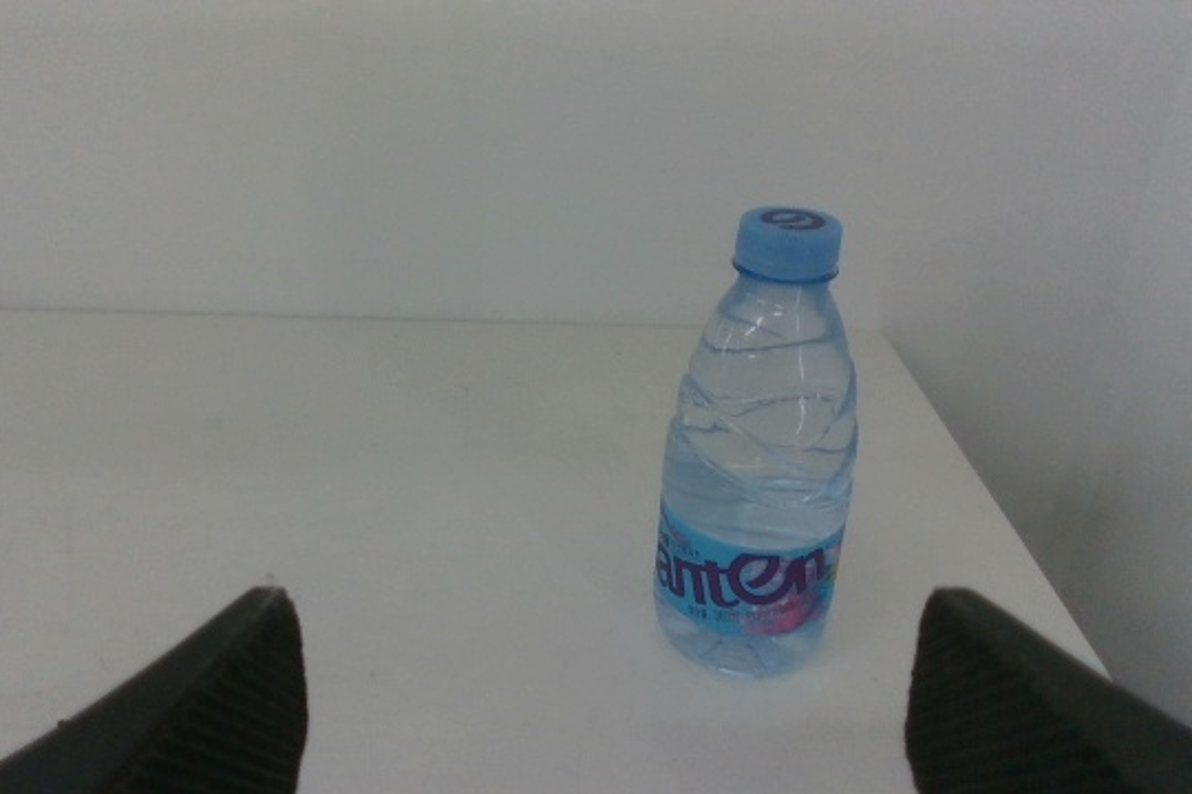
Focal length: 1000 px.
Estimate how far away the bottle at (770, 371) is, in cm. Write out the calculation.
True size ≈ 16.7 cm
Endpoints: (733, 673), (791, 209)
Size in the image = √((791 - 733)² + (673 - 209)²) = 468 px
Depth = focal length · true size / size in the image = 1000 · 16.7 / 468 = 35.7 cm
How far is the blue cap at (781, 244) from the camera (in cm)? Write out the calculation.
True size ≈ 3.1 cm
Endpoints: (736, 244), (839, 244)
Size in the image = 839 - 736 = 103 px
Depth = focal length · true size / size in the image = 1000 · 3.1 / 103 = 30.1 cm
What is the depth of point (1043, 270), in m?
0.644
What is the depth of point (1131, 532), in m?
0.627
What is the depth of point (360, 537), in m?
0.440
